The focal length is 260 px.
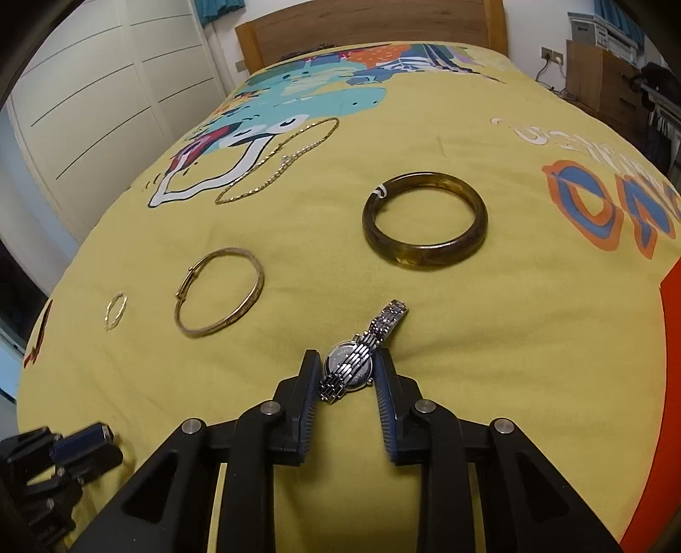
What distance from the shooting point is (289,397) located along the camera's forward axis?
3.29 inches

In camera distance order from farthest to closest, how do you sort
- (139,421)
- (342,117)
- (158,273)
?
(342,117) > (158,273) > (139,421)

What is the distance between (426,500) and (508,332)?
8.2 centimetres

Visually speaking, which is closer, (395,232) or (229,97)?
(395,232)

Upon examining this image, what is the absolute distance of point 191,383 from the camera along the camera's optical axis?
0.392 ft

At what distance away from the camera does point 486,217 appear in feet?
0.427

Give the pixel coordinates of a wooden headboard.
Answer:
[370, 30]

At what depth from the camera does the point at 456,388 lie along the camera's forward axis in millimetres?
92

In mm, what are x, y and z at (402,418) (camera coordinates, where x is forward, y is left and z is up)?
(73, -17, -39)

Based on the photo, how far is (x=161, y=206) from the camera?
0.274 m

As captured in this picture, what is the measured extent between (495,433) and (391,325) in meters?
0.063

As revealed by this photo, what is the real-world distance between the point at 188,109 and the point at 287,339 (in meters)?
1.664

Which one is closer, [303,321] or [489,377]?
[489,377]

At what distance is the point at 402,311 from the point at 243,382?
8.2cm

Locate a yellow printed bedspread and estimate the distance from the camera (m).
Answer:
(531, 340), 0.094 m

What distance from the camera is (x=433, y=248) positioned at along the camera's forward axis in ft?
0.413

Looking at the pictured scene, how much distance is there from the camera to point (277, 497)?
3.14 inches

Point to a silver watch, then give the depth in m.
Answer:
[357,362], 0.105 m

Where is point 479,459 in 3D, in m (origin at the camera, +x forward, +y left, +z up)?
(0.061, -0.041, -0.053)

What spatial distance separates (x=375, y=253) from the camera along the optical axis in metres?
0.142
